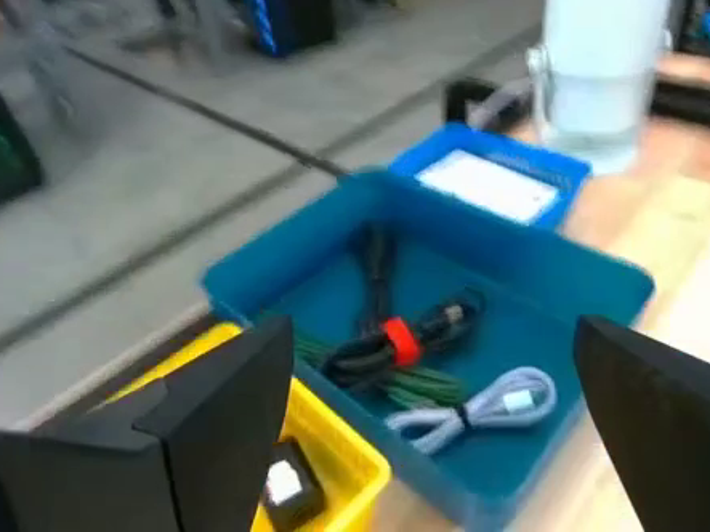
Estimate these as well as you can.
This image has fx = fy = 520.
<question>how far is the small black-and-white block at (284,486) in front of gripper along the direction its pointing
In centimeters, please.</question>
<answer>10.9</answer>
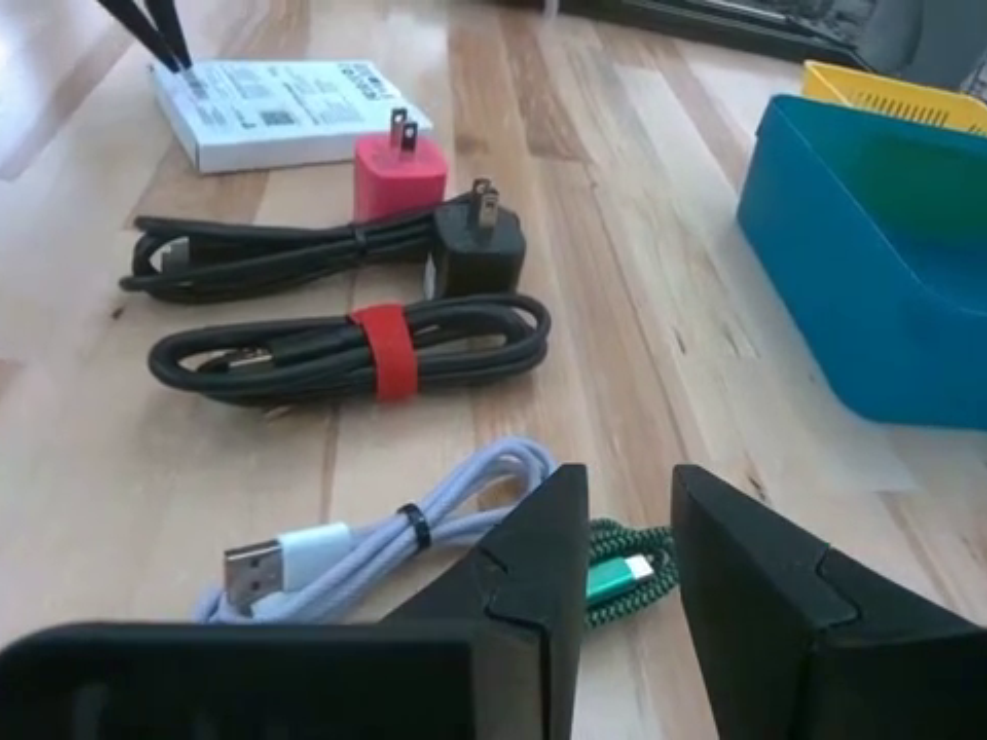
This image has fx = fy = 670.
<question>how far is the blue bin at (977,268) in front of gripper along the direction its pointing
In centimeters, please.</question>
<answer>32.3</answer>
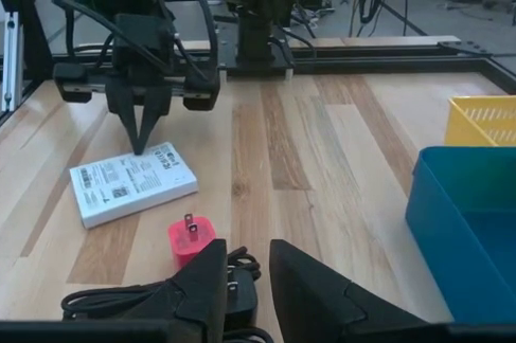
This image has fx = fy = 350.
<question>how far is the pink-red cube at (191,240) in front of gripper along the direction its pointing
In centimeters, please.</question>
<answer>13.4</answer>
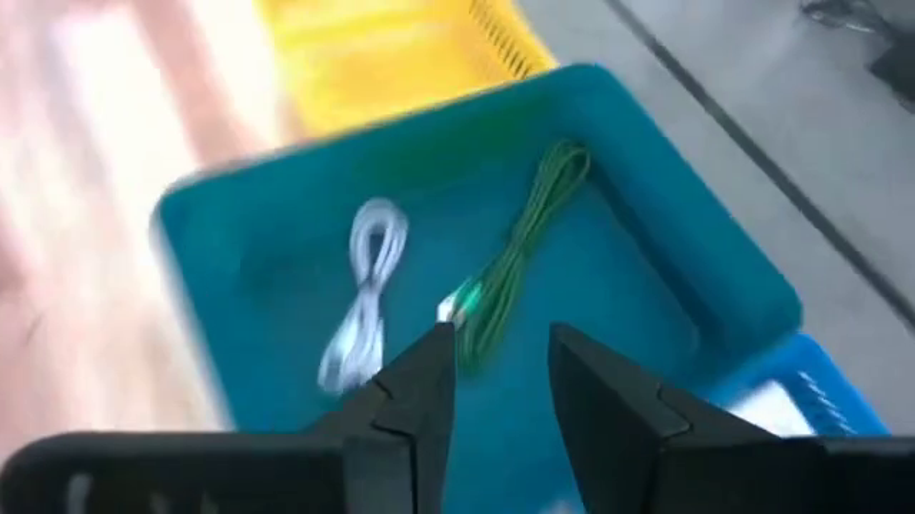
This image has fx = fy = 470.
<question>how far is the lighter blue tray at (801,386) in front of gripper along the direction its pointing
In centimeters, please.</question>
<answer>10.2</answer>
